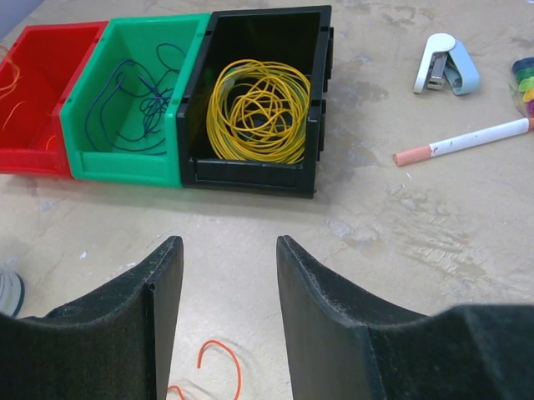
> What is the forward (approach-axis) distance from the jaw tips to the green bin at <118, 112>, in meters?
Approx. 0.262 meters.
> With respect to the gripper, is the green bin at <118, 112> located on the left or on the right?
Left.
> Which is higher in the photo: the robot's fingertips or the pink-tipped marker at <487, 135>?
The pink-tipped marker at <487, 135>.
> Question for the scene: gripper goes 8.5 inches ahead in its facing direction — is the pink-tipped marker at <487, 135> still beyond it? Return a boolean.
False
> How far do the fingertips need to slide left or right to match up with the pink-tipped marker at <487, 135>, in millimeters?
228 millimeters to the right.
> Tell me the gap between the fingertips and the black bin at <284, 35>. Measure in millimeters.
Approx. 295 millimeters.
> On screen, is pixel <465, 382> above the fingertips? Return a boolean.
False.
